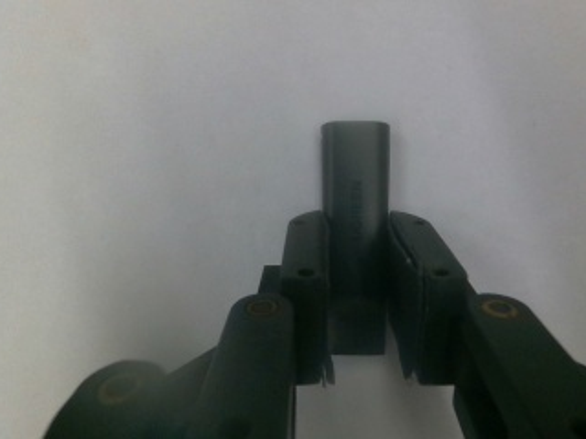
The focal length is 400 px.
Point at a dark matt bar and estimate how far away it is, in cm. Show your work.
Pixel: (356, 149)
Edge pixels: (356, 123), (356, 353)
Size in pixels = 353 - 123 = 230 px
True size ≈ 5.2 cm
Depth = focal length · true size / size in pixels = 400 · 5.2 / 230 = 9.0 cm
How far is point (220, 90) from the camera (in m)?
0.12
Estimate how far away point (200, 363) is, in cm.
6.6
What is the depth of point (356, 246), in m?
0.09
